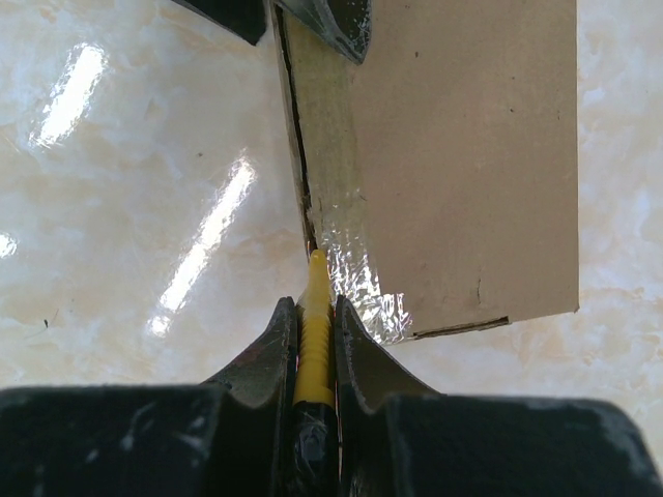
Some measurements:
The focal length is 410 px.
<question>How do the surface at (352, 187) and the surface at (656, 274) compare, which is closer to the camera? Tell me briefly.</question>
<answer>the surface at (352, 187)</answer>
<question>How do the surface at (388, 48) and the surface at (639, 188) compare, which is closer to the camera? Tell me briefly.</question>
<answer>the surface at (388, 48)</answer>
<question>How do the box at (466, 155) and the surface at (659, 263) compare, which is closer to the camera? Tell me briefly.</question>
<answer>the box at (466, 155)</answer>
<question>How do the surface at (530, 34) and the surface at (315, 322) compare, which is closer to the camera? Tell me briefly.</question>
<answer>the surface at (315, 322)</answer>
<question>what's the real distance the box at (466, 155) to the surface at (530, 34)
Tell me briefly.</question>
<answer>Looks like 6.0 centimetres.</answer>
<question>What is the true 3D distance from the surface at (639, 188) to the surface at (656, 274)? Tell me briefly.</question>
<answer>Roughly 5.7 centimetres.</answer>
